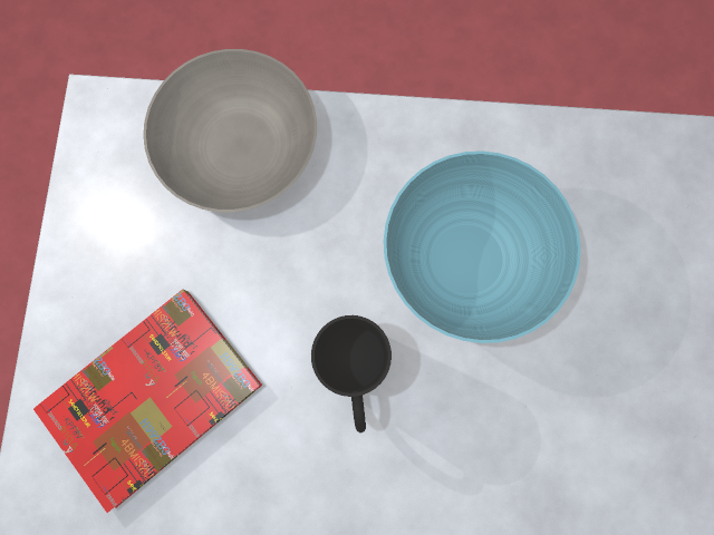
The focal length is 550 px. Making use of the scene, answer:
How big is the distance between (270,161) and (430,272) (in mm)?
223

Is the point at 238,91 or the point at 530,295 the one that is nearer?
the point at 530,295

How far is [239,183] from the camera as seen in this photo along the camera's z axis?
0.629m

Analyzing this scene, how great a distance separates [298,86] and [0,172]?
41.31 inches

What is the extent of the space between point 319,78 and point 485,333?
97.1cm

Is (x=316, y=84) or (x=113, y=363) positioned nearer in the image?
(x=113, y=363)

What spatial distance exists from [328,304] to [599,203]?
32.8 centimetres

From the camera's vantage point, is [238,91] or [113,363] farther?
[238,91]

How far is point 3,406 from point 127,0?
1.012 metres

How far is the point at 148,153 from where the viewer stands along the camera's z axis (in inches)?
23.17

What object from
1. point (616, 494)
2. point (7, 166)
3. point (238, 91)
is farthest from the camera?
point (7, 166)

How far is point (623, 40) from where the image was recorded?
1.344m

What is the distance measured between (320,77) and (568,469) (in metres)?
1.064

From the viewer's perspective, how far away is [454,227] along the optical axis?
618mm

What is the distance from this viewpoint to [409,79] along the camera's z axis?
1333 mm

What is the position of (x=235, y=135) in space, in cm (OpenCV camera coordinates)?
(-14.1, -15.4, 64.0)

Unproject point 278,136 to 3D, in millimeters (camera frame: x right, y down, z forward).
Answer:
(-91, -152, 638)

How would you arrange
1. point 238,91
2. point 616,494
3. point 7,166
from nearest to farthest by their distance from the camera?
point 616,494
point 238,91
point 7,166

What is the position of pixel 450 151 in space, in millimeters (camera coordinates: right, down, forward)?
(108, -135, 638)

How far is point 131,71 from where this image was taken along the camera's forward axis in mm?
1346

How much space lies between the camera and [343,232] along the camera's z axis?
0.622 m

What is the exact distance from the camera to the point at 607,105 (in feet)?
4.314

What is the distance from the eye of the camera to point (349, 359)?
59.3cm
